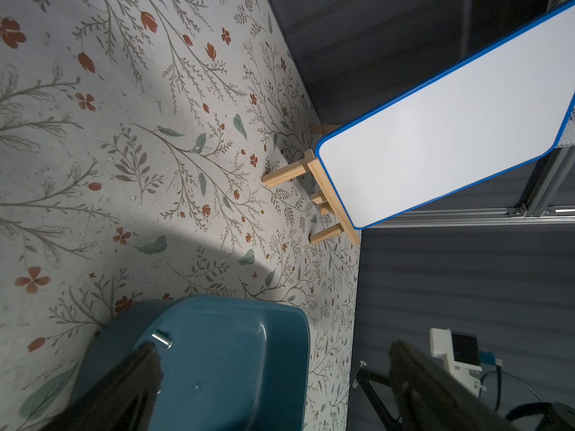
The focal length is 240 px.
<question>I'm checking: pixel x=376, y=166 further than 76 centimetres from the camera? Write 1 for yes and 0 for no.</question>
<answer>0</answer>
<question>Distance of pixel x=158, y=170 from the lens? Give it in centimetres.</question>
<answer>~20.5 centimetres</answer>
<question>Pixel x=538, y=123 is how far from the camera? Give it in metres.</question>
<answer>~0.327 metres</answer>
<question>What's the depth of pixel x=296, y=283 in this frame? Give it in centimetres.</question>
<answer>~42.5 centimetres</answer>
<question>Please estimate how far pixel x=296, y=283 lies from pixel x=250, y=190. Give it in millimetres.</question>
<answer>~188 millimetres</answer>
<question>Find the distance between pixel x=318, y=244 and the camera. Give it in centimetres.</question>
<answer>~51.3 centimetres</answer>
